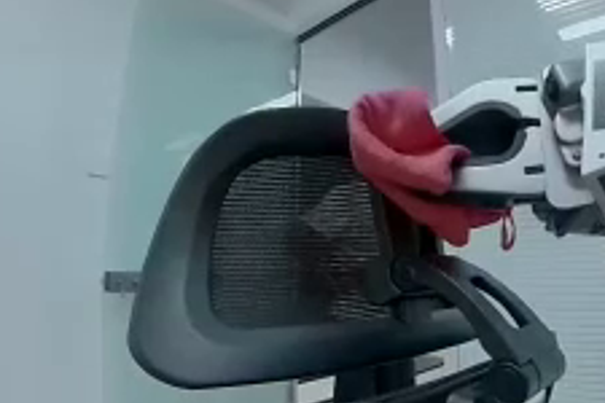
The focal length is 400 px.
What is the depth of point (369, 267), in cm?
28.3
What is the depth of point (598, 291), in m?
1.047
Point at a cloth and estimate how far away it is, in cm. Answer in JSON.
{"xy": [412, 154], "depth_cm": 25.6}
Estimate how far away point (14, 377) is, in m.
1.137
